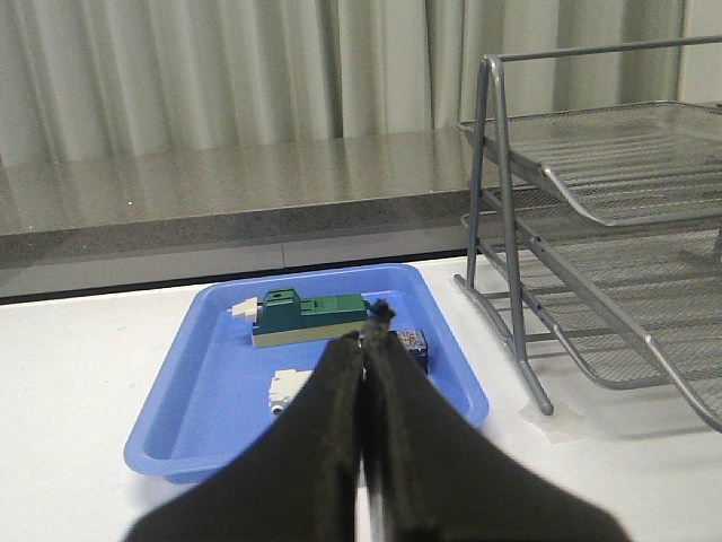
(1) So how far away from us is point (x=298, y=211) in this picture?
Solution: About 28.9 inches
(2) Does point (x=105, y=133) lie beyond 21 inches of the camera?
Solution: Yep
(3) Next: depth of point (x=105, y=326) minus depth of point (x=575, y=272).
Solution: About 11.1 inches
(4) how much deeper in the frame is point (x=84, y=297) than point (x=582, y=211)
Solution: About 15.0 inches
